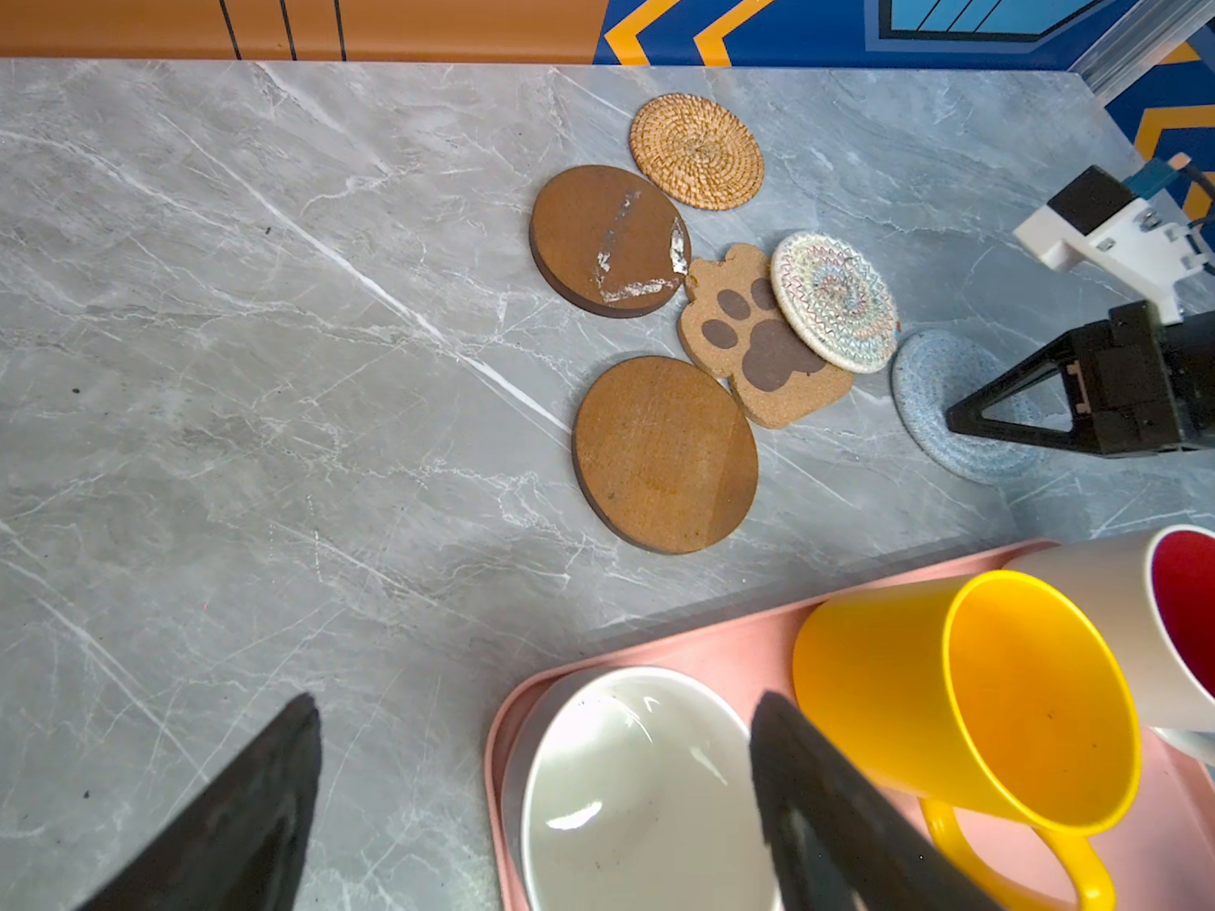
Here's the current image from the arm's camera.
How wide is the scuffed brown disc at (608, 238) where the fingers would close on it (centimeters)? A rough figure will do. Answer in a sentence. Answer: The scuffed brown disc at (608, 238) is approximately 11 centimeters in width.
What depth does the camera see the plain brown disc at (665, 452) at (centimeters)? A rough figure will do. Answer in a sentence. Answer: The distance between the lens and the plain brown disc at (665, 452) is 31 centimeters.
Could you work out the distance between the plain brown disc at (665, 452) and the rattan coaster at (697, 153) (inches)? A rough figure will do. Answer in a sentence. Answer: The distance of the plain brown disc at (665, 452) from the rattan coaster at (697, 153) is about 9 inches.
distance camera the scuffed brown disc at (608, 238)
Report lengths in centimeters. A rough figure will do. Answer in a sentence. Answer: Along the camera's viewing axis, the scuffed brown disc at (608, 238) is 36 centimeters out.
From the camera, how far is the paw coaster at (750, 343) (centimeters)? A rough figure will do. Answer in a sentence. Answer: Seen from the camera, the paw coaster at (750, 343) lies at a depth of 35 centimeters.
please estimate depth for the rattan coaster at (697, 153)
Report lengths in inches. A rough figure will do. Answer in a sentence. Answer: The rattan coaster at (697, 153) has a depth from the camera of 16 inches.
